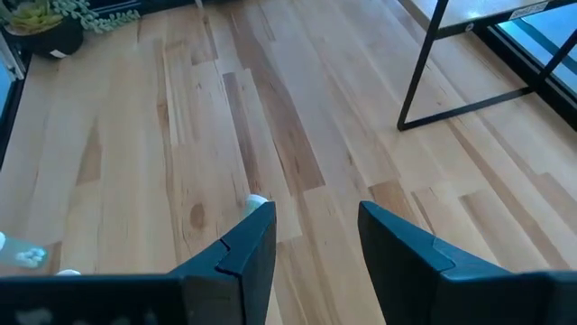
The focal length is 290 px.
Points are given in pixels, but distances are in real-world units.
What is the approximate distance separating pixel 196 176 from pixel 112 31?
37.1cm

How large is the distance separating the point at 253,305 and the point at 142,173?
0.352m

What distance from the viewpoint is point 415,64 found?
0.438 metres

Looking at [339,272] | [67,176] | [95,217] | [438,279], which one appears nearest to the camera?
[438,279]

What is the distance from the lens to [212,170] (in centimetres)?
36.6

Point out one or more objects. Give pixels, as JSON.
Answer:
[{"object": "pale cap", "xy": [257, 200]}]

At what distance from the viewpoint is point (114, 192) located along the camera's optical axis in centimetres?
35.7

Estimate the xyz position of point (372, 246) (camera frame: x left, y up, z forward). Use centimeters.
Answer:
(-2.4, -2.6, 9.1)

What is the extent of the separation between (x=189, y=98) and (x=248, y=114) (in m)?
0.097

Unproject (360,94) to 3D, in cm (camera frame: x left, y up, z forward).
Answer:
(-9.3, 9.6, 41.4)

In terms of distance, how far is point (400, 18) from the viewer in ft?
1.624

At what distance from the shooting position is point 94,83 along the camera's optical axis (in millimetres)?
460

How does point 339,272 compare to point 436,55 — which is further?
point 436,55

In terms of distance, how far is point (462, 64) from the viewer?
431 millimetres

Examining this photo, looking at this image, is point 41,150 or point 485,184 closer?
point 485,184

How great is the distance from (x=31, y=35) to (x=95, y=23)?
9.4cm

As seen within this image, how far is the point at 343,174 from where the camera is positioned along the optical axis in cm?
35.1

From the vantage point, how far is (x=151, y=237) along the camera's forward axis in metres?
0.325
